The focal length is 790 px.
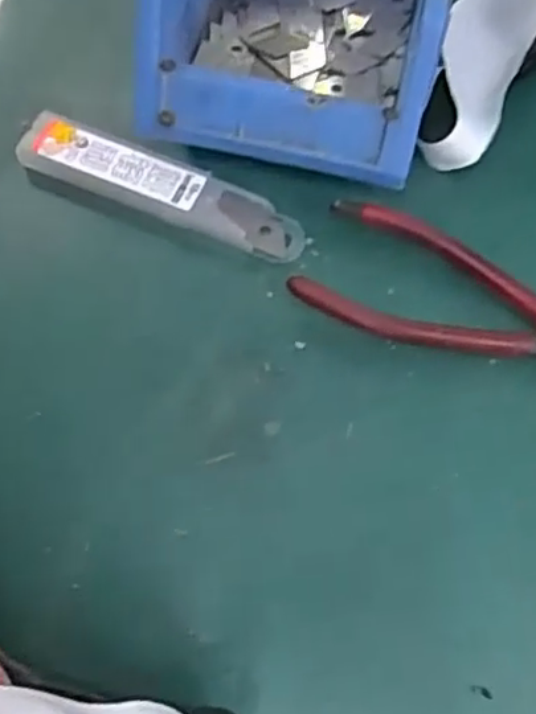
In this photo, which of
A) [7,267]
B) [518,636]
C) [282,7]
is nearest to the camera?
[518,636]

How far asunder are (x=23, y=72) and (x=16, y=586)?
9.26 inches

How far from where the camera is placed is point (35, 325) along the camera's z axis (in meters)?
0.339

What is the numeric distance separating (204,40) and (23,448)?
205mm

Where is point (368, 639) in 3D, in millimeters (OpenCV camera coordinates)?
(37, 101, 289)

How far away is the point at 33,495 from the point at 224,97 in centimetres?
17.3

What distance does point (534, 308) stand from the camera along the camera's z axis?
323 millimetres

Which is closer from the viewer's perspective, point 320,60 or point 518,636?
point 518,636

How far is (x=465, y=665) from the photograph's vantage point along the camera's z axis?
283mm

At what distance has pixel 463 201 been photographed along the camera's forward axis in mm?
359

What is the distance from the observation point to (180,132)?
0.332 metres

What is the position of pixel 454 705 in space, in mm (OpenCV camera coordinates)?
(66, 121, 279)

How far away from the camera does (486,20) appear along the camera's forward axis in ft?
1.248

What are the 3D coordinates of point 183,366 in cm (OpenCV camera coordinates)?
(-3.4, 0.3, 32.5)

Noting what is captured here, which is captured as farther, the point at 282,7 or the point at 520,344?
the point at 282,7

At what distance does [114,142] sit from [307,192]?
8.6 cm

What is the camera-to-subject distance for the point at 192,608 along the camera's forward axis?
29.1cm

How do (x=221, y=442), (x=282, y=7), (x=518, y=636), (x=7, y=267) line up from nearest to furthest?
1. (x=518, y=636)
2. (x=221, y=442)
3. (x=7, y=267)
4. (x=282, y=7)

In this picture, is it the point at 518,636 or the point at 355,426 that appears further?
the point at 355,426

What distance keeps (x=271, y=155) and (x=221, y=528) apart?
0.153m

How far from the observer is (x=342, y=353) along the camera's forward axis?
324mm

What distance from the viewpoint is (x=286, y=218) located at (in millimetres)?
345

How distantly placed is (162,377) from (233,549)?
74mm
